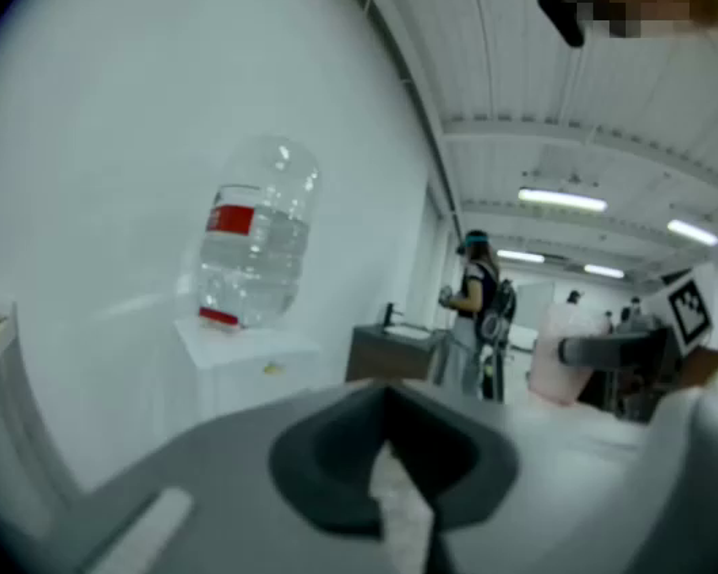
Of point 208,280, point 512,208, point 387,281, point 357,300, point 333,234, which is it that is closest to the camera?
point 208,280

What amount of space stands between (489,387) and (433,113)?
7.839 ft

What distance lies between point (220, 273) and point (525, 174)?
11.531 ft

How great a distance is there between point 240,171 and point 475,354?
1.493 metres

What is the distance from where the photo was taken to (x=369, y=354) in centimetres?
119.0

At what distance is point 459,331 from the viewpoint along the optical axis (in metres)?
1.248

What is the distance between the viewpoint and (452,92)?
141.2 centimetres

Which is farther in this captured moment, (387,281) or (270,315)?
(387,281)

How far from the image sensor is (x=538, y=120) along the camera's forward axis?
1265 mm

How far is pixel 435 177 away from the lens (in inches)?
97.15

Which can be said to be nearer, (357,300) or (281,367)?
(281,367)

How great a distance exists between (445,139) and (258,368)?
8.396ft

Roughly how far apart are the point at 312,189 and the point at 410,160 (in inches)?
61.83

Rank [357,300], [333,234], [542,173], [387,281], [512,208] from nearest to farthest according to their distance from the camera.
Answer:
[333,234] < [357,300] < [387,281] < [542,173] < [512,208]

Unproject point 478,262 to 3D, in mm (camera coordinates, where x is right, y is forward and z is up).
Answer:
(820, 1259, 167)

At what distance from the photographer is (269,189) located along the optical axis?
38.4cm

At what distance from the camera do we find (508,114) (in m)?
1.389

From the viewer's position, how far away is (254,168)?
37.0 centimetres

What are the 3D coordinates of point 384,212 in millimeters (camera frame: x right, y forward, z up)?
(174, 1371, 525)

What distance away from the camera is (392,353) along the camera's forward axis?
3.682 feet

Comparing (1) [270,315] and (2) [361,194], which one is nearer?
(1) [270,315]

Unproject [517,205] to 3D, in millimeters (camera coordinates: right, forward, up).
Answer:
(2846, 2895, 1487)

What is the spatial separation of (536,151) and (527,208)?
146.6cm
